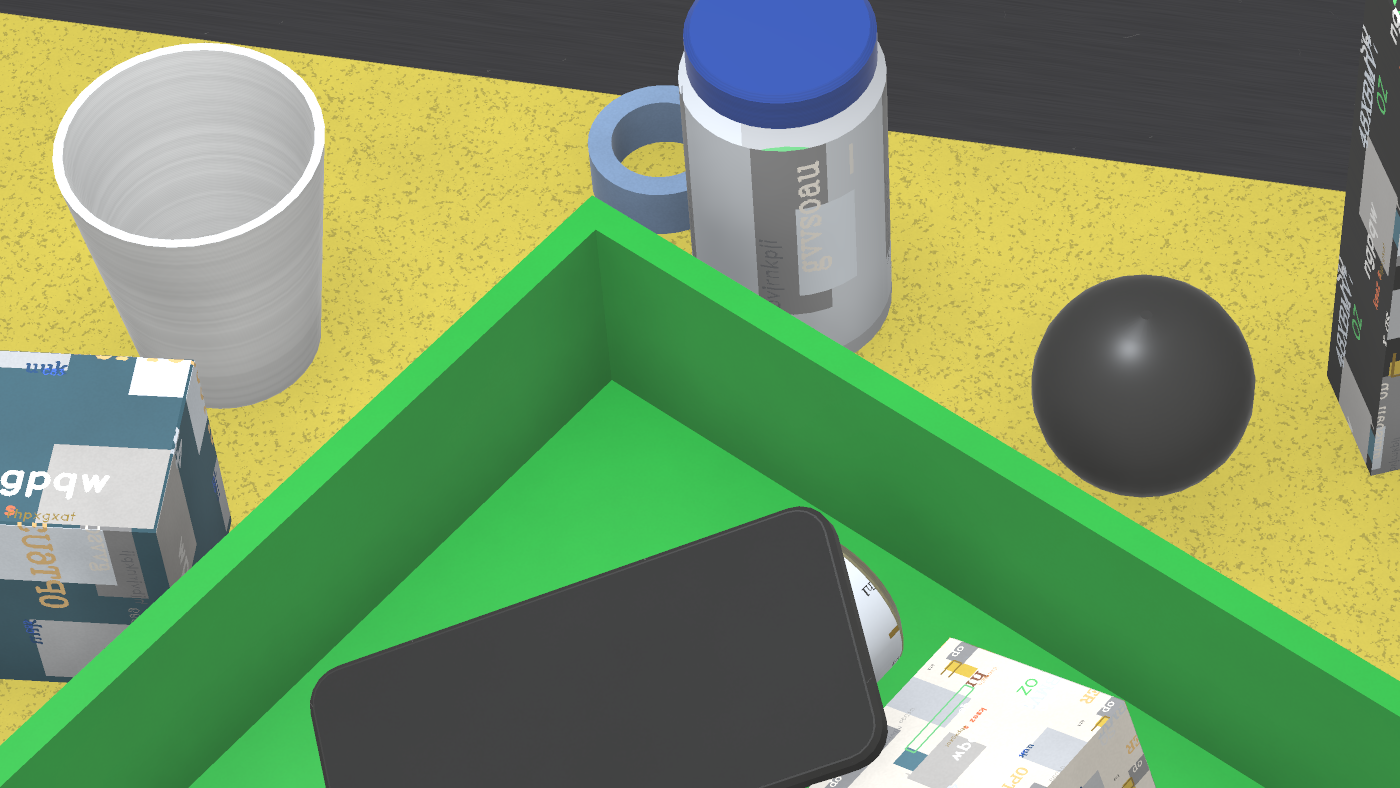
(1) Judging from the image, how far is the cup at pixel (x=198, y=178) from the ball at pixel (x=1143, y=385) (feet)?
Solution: 1.0 feet
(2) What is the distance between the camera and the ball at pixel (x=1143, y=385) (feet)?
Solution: 4.1 feet
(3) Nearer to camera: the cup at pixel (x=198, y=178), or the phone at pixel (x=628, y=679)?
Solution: the phone
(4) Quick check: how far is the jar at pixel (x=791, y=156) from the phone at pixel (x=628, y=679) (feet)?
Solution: 0.6 feet
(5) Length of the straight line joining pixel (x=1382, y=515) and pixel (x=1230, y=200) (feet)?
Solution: 0.4 feet
